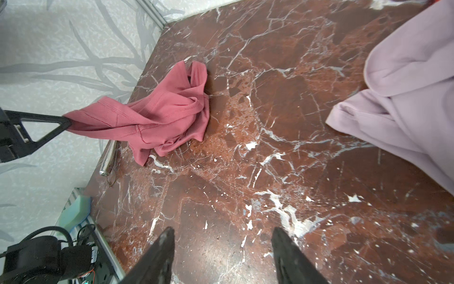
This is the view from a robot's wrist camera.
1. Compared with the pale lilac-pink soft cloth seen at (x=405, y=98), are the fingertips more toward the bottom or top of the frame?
bottom
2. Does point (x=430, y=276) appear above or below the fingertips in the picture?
below
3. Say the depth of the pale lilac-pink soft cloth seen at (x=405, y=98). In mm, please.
176 millimeters
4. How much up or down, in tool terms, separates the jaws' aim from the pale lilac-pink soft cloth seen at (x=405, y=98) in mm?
49 millimeters up
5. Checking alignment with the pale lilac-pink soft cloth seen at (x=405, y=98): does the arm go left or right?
right
